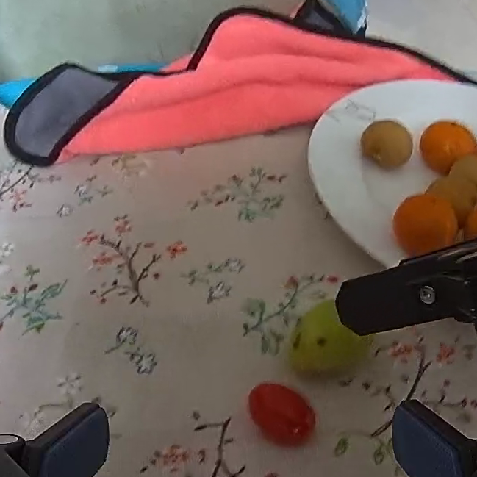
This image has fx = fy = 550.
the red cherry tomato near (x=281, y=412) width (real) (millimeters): 27
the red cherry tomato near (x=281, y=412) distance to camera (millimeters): 193
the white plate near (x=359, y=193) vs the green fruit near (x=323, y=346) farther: white plate
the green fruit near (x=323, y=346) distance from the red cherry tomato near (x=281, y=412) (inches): 1.2
